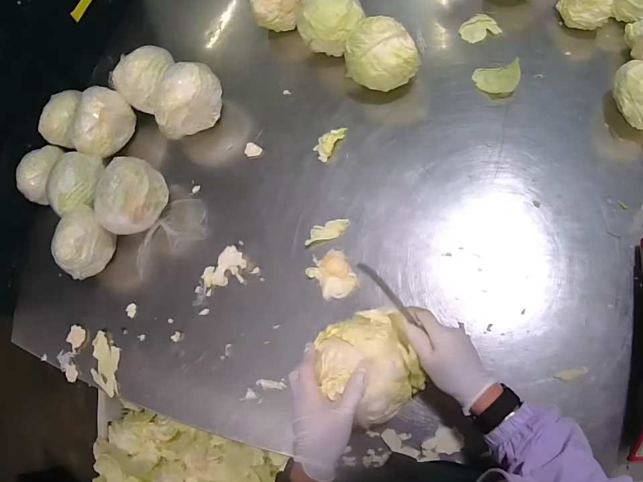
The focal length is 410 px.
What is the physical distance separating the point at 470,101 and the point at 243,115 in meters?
0.418

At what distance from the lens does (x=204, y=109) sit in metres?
0.694

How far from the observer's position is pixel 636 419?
403mm

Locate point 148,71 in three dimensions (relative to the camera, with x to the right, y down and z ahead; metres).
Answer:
(-0.345, -0.323, 0.702)

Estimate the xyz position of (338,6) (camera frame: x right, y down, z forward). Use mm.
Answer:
(19, -397, 618)

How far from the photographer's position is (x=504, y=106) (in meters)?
0.620

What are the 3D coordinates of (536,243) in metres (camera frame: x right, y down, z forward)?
(0.313, 0.005, 0.544)

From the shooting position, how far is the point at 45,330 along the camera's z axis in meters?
0.733

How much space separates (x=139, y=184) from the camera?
0.633 m

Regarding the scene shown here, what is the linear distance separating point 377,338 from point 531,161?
374 mm

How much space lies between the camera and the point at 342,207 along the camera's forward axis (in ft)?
2.088

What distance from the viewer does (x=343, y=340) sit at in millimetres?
470

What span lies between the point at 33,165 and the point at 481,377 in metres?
0.905

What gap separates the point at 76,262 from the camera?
645 millimetres

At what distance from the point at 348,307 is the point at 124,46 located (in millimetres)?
894

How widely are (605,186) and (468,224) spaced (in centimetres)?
24.5

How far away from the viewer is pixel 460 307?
54.7cm

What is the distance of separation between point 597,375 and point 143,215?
0.747 m
